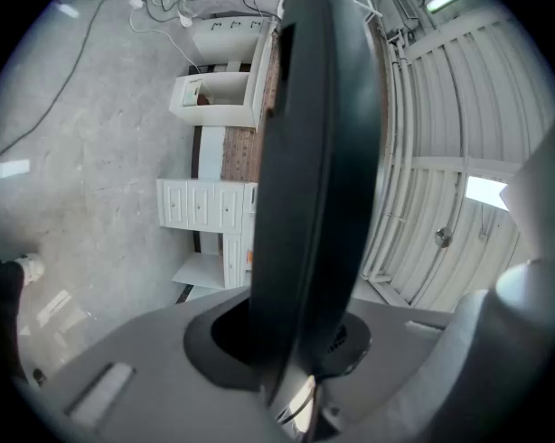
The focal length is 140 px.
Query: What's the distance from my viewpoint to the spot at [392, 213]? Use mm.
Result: 1534
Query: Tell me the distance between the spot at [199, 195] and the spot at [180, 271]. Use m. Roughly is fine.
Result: 0.95
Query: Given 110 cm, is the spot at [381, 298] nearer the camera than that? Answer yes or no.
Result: No.
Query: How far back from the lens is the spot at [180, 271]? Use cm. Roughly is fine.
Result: 127
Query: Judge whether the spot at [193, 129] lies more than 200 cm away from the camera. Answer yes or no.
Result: No.
